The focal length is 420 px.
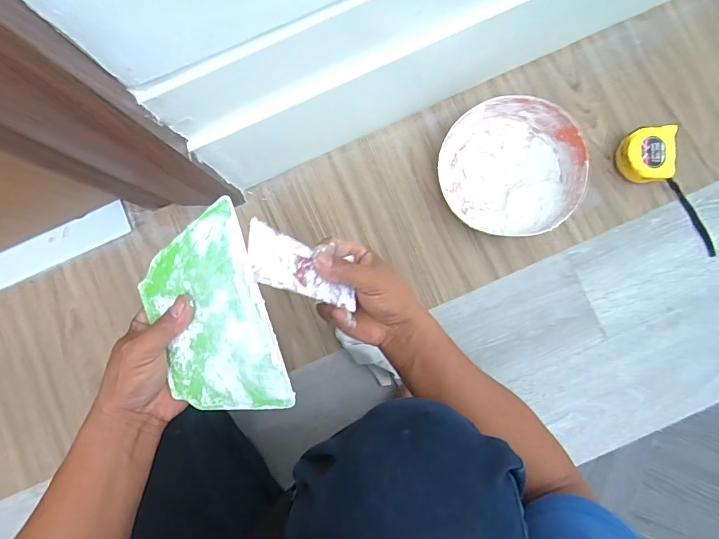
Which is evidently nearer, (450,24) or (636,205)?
(450,24)

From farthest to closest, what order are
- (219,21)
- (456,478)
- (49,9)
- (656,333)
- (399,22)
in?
1. (656,333)
2. (399,22)
3. (219,21)
4. (49,9)
5. (456,478)

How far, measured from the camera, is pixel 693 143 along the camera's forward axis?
2.099 feet

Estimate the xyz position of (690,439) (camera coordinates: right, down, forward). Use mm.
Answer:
(496, 254, 610)

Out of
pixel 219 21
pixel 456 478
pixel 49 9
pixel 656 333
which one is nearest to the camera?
pixel 456 478

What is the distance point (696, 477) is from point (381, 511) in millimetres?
641

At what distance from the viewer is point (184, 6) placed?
32.6cm

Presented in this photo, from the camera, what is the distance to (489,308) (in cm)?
64.5

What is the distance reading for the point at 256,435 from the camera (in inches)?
25.04

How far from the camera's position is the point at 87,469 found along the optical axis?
0.34 meters

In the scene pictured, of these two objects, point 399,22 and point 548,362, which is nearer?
point 399,22

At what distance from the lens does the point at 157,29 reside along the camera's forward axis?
343mm

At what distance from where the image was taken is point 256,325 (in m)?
0.33

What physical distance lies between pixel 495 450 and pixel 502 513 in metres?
0.04

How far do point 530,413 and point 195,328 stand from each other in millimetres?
327

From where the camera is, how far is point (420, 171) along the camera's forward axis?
0.66 metres

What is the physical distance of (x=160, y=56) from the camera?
0.37 m

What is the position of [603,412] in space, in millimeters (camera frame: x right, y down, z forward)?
(366, 215, 615)

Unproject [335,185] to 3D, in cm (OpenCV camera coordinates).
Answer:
(-3.8, -13.5, 66.9)

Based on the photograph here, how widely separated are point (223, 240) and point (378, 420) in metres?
0.19

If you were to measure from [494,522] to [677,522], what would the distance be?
590mm

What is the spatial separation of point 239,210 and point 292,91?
22.5 cm
